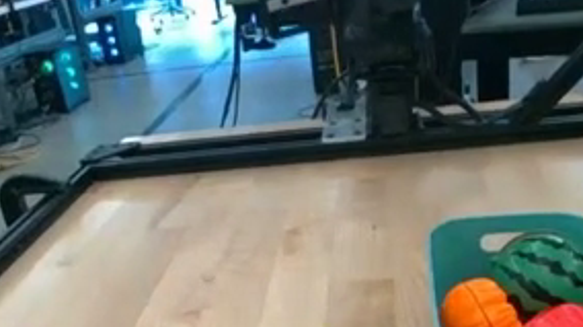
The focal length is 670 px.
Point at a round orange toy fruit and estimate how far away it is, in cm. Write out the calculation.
Location: (479, 317)
Edge pixels: (440, 314), (516, 314)
Size in pixels = 516 - 440 = 76 px
Actual size ~ 4.1 cm
Distance = focal length * actual size / size in pixels = 670 * 4.1 / 76 = 36.1 cm
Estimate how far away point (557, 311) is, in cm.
33.9
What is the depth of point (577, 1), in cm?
101.7
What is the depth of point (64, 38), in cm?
470.7
